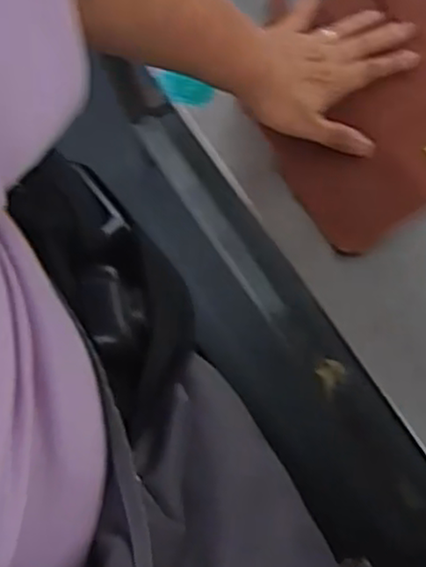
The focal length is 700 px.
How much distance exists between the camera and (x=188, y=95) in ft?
2.095

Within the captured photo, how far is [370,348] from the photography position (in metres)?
0.569

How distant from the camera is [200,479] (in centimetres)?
44.4

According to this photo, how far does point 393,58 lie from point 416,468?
0.524m

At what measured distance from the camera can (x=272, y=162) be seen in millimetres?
619

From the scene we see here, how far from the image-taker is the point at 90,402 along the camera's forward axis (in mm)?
352

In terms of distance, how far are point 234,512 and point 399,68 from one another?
0.403 meters

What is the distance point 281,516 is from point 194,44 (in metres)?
0.312

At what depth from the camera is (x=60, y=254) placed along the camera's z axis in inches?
14.74

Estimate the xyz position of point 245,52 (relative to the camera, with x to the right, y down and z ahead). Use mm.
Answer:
(24, -163, 515)

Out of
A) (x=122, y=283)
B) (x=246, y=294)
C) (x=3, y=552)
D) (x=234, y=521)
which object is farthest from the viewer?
(x=246, y=294)

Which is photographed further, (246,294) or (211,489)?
(246,294)

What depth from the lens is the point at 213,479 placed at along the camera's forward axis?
449 millimetres

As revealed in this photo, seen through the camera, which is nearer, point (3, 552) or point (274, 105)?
point (3, 552)

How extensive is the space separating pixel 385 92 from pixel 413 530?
56.4 centimetres

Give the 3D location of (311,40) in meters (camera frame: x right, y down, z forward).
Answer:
(0.084, -0.202, 0.604)

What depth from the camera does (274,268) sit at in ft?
3.311

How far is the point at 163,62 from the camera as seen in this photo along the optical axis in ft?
1.606

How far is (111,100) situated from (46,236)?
2.128 feet

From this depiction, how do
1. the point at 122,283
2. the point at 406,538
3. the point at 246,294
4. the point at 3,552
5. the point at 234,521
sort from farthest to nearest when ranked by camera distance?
the point at 246,294 > the point at 406,538 > the point at 234,521 > the point at 122,283 > the point at 3,552

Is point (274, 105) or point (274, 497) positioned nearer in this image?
point (274, 497)

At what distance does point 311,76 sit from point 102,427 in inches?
14.08

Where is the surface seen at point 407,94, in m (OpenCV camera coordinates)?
(0.171, -0.164, 0.616)
